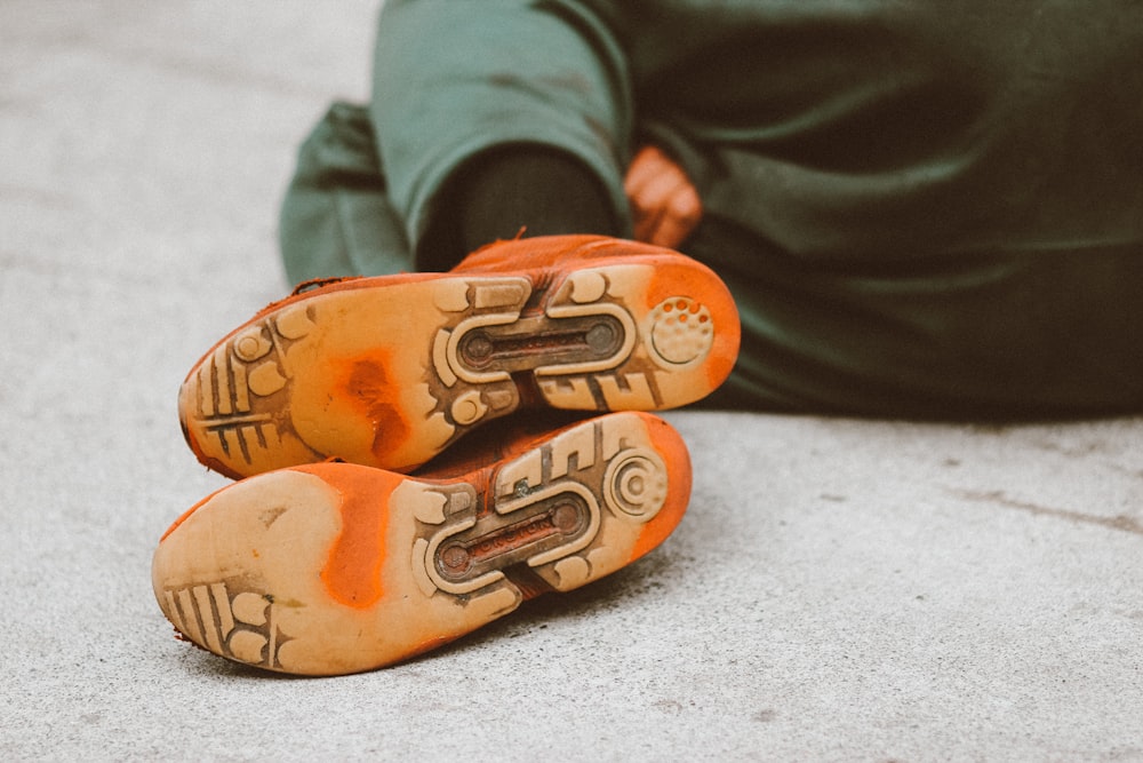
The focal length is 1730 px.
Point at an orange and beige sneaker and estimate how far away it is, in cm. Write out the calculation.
Location: (457, 355)
Edge pixels: (178, 405), (732, 300)
Span in the image = sqrt((732 - 178)**2 + (405 - 300)**2) = 564 px
True span ~ 28.0 cm
Distance = focal length * true span / span in the image = 1730 * 28.0 / 564 = 85.9 cm
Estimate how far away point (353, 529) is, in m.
0.816
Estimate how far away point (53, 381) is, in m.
1.186
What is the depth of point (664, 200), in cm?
112.5
